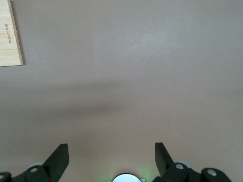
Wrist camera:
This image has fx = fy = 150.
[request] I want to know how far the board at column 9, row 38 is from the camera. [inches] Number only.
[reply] 22.2
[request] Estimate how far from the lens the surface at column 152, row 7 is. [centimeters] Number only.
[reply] 54.7
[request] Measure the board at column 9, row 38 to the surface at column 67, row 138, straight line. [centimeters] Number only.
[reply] 47.2
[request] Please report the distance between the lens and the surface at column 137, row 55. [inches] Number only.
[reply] 23.1
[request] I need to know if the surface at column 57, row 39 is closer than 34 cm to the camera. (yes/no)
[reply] no
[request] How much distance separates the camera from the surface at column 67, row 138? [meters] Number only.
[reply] 0.669
